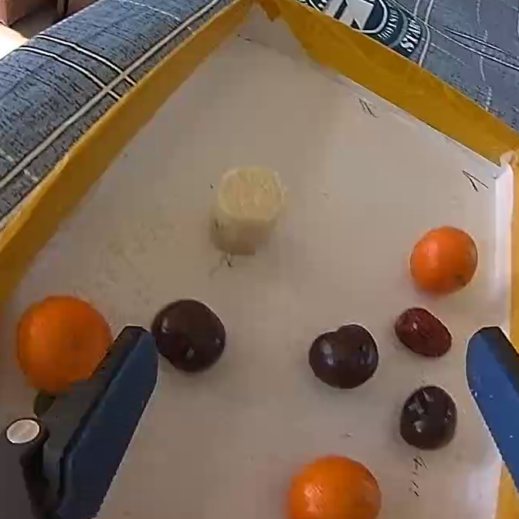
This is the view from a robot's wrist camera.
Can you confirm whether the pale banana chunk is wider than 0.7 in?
Yes
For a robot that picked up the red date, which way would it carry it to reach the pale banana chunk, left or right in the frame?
Left
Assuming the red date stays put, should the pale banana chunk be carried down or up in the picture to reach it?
Down
